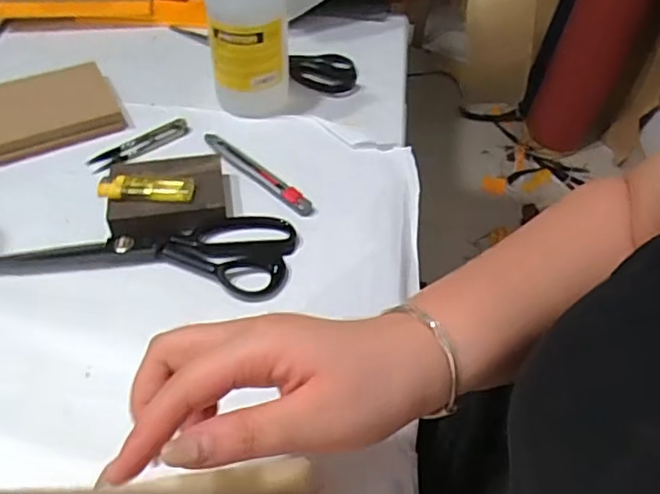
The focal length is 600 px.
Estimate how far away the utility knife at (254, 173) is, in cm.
56.6
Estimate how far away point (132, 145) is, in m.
0.585
